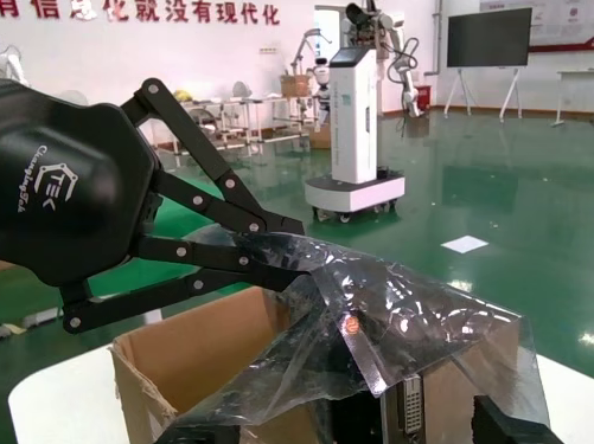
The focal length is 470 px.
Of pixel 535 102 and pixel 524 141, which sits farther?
pixel 535 102

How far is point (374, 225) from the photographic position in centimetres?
303.1

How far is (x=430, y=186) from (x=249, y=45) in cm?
288.0

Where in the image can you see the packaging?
(422, 319)

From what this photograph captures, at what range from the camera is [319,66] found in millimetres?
5153

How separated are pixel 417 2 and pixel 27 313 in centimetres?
597.6

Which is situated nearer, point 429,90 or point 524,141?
point 524,141

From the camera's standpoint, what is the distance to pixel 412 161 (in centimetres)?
454.8

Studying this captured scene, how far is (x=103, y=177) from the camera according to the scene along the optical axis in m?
0.192

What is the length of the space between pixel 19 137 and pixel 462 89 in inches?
267.63

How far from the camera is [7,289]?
2.634m

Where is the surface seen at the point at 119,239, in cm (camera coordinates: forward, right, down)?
(19.7, -7.3, 0.7)

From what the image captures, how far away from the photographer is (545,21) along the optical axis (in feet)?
17.723

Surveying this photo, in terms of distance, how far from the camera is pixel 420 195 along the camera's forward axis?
3541 mm

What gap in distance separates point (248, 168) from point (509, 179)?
7.850 feet

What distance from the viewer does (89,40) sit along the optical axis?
4.689 metres

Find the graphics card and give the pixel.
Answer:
(406, 418)

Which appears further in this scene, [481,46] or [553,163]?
[481,46]

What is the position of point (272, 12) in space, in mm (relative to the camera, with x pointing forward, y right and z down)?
(5403, -283, -2427)
